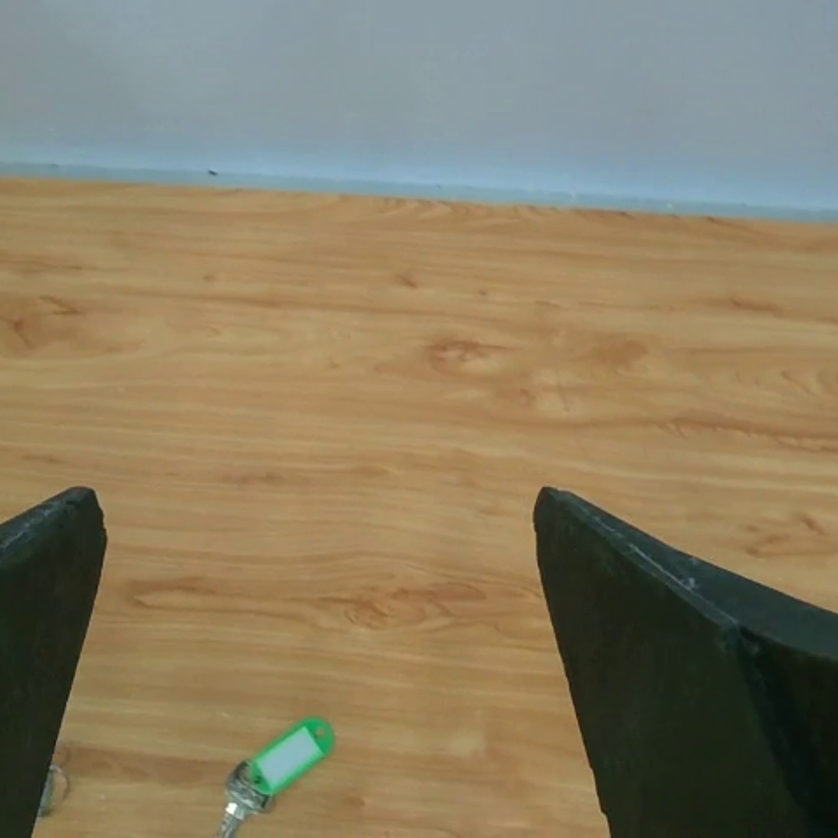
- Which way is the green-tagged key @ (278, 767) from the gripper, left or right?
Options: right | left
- left
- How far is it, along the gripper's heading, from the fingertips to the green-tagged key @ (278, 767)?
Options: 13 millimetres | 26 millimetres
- 26 millimetres
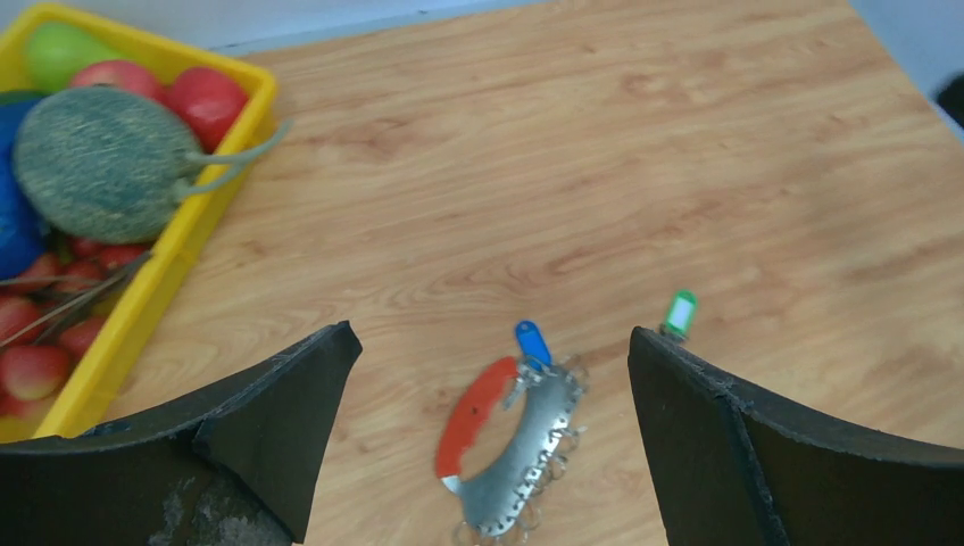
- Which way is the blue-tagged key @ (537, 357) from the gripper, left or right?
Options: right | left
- right
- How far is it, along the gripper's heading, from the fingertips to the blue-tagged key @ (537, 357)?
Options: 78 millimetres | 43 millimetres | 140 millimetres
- 140 millimetres
